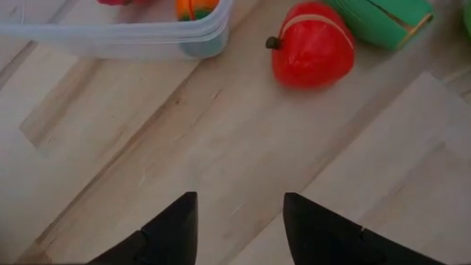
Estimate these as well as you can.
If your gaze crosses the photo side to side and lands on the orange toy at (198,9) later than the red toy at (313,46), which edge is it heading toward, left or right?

left

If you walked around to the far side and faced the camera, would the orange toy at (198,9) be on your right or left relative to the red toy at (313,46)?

right

